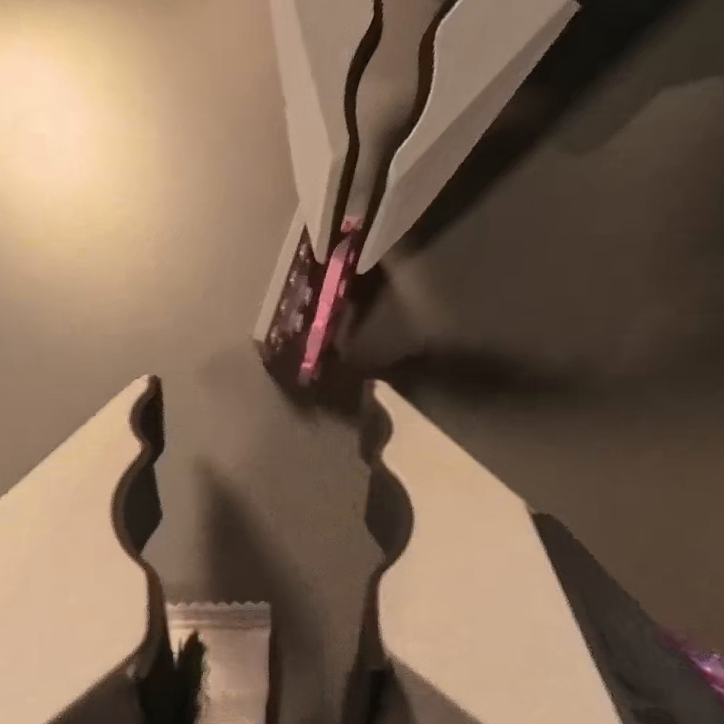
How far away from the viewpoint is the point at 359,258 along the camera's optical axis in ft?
0.507

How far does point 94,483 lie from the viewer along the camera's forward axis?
91mm

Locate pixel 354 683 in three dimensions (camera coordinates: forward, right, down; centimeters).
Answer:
(13.2, -0.3, 7.6)

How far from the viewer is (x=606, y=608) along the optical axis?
8.0 cm

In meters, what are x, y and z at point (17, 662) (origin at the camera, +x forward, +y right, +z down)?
(0.060, -0.040, 0.035)

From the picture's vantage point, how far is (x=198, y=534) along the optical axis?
0.477ft

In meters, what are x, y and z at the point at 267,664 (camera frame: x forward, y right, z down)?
(0.133, -0.023, 0.073)

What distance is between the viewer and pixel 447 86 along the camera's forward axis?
0.443ft

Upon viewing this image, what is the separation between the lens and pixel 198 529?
146 millimetres

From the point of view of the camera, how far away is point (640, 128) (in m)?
0.194

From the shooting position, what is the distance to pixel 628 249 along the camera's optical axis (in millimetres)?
179

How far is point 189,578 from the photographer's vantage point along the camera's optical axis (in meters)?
0.141
